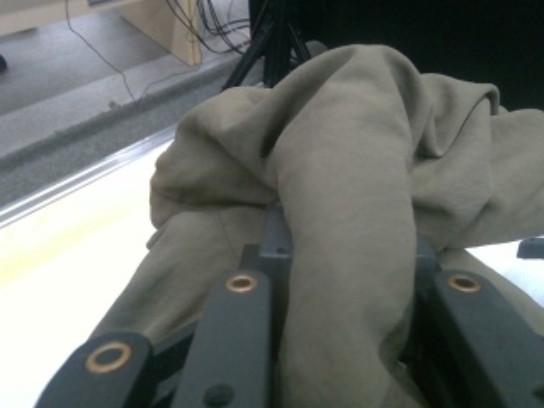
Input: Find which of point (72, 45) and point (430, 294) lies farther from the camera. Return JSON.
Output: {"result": "point (72, 45)"}
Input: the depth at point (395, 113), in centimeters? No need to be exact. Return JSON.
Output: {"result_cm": 9}
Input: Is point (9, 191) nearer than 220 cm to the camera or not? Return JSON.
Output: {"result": true}
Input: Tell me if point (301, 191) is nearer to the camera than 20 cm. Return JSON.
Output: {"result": true}
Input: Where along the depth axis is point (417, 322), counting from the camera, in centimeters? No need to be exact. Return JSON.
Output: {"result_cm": 8}
